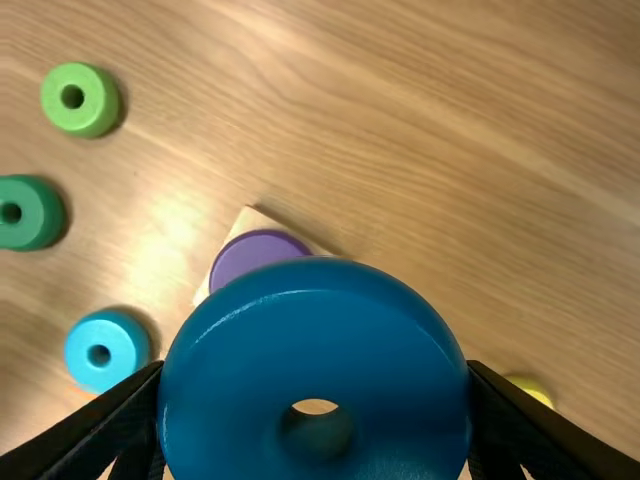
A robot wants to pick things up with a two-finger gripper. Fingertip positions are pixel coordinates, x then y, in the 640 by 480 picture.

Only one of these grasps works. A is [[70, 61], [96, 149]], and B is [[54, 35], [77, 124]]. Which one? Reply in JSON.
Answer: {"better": "A", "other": "finger_hits_object"}

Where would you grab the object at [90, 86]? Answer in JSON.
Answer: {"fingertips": [[72, 148], [105, 56]]}

